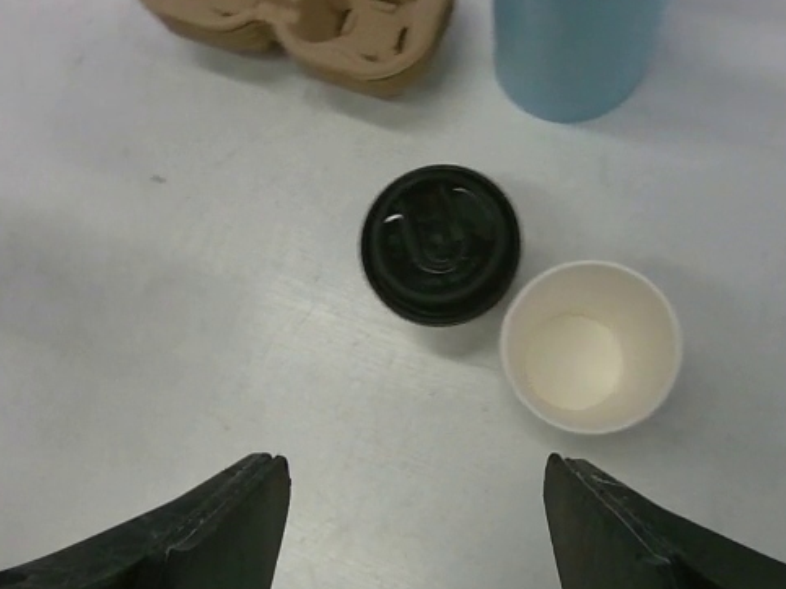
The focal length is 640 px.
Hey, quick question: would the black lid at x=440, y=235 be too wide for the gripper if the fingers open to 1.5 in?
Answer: Yep.
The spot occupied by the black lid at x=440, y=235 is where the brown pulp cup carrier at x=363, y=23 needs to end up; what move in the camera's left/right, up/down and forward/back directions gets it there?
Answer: 1.9 in right; 6.5 in down; 4.1 in back.
